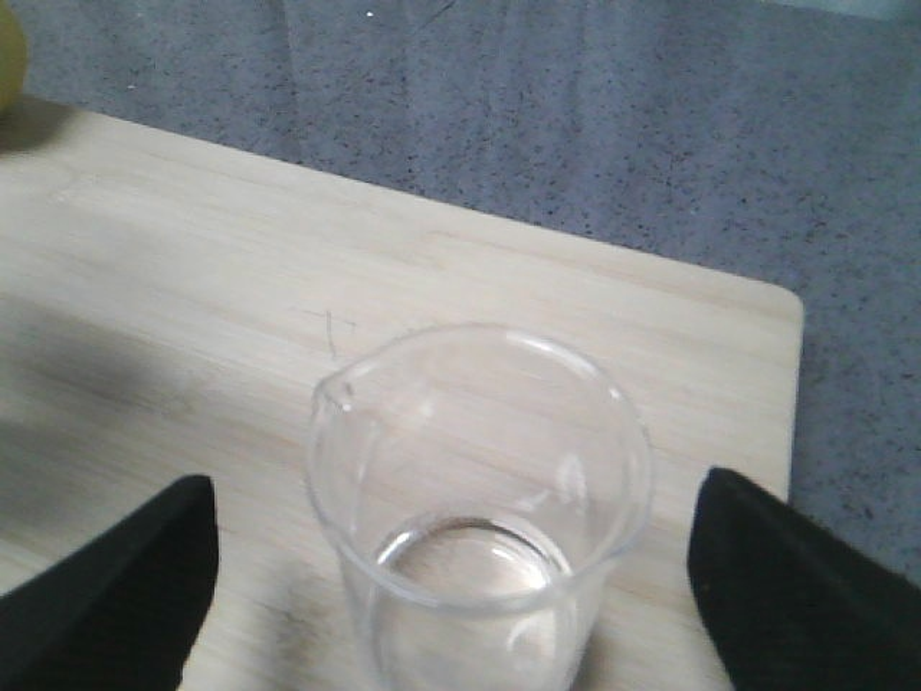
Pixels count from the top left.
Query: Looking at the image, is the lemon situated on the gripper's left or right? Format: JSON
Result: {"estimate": "left"}
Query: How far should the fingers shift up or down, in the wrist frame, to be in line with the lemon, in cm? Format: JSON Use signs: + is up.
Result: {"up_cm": 8.2}
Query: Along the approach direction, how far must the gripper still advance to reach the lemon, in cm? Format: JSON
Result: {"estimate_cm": 17.9}
